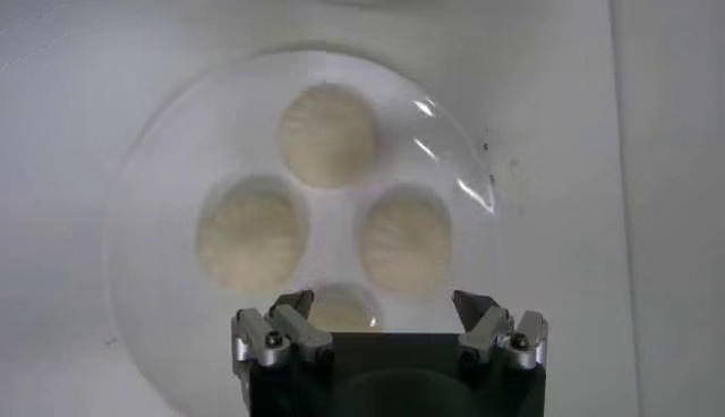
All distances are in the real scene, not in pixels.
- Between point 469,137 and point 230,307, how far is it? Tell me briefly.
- About 248 millimeters apart.
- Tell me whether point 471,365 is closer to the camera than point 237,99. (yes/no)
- Yes
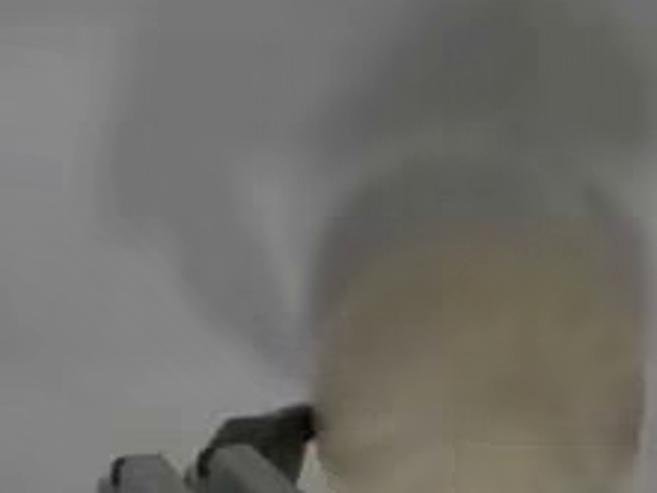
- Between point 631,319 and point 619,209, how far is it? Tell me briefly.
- About 28 millimeters apart.
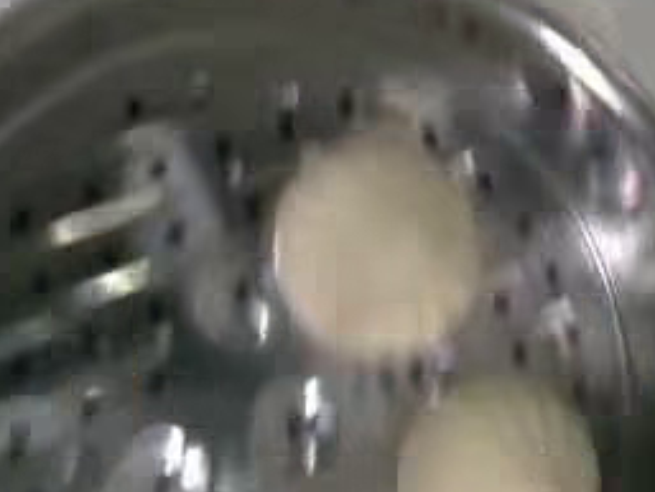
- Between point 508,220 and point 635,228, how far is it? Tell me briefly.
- About 46 millimeters apart.
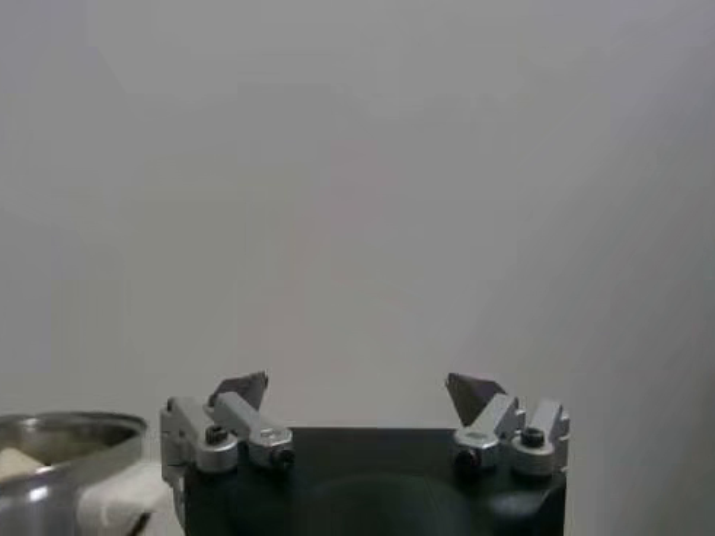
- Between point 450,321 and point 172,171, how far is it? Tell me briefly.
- About 454 millimeters apart.
